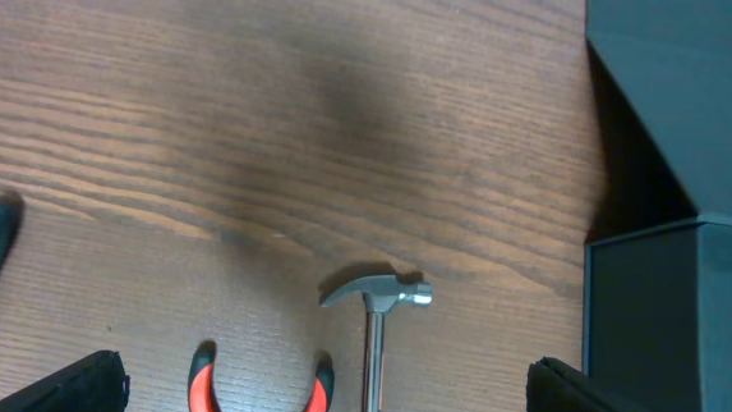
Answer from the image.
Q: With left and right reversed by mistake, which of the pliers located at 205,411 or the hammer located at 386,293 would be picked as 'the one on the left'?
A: the hammer
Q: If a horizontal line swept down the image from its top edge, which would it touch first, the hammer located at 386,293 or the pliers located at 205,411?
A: the hammer
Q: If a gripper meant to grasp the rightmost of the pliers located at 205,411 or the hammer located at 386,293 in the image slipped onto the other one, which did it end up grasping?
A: the pliers
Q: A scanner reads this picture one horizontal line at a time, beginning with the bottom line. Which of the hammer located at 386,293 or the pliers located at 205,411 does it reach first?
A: the pliers
